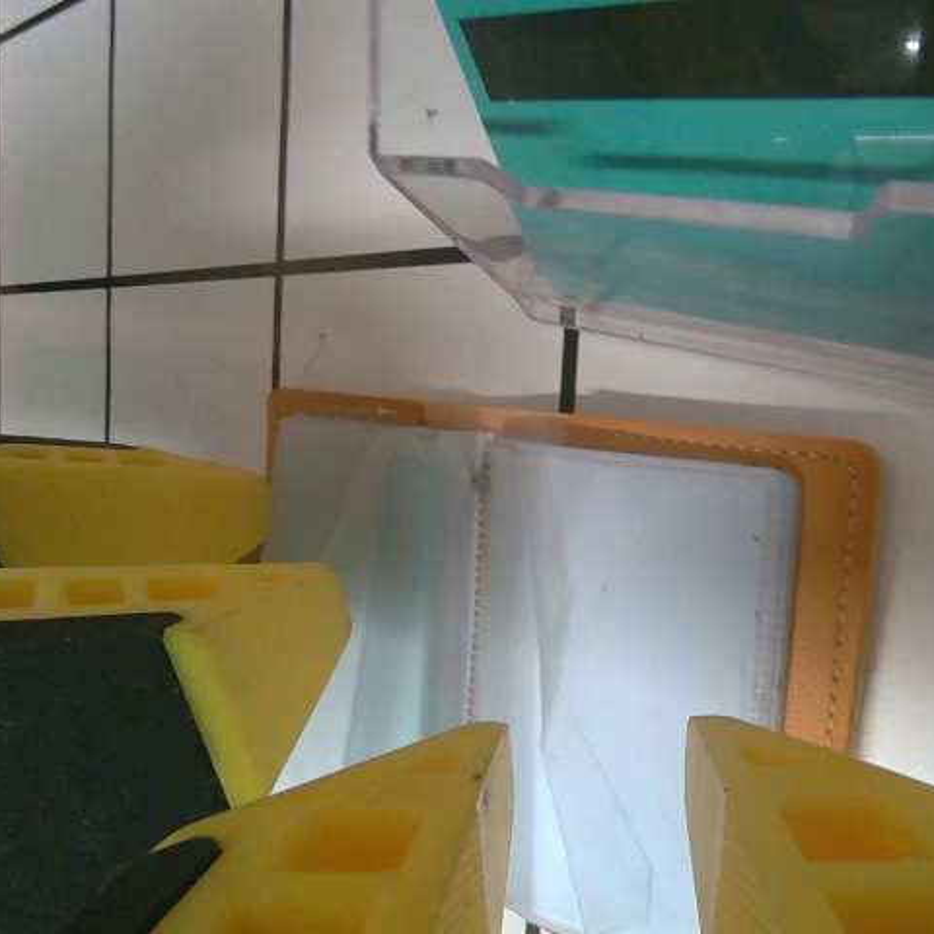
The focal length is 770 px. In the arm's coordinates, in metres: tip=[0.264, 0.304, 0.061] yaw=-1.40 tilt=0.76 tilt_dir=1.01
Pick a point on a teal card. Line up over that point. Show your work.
Teal card: pixel (701, 133)
Spot straight below the gripper: (741, 686)
Error right in the picture: about 0.009 m (measured in the arm's xy plane; from this camera angle, the point appears left of the landing spot)
Error up in the picture: about 0.080 m
Picture right, in the arm's axes = (cos(yaw), sin(yaw)) = (cos(-1.40), sin(-1.40)) = (0.170, -0.985)
Picture up, in the arm's axes = (-sin(yaw), cos(yaw)) = (0.985, 0.170)
Move = error right * picture right + error up * picture up = 0.009 * (0.170, -0.985) + 0.080 * (0.985, 0.170) = (0.080, 0.005) m
New position = tip + move = (0.264, 0.304) + (0.080, 0.005) = (0.344, 0.309) m
Distance to move = sqrt(0.080^2 + 0.005^2) = 0.080 m
Already lined up (within 0.02 m)? 0.080 >= 0.02, so no
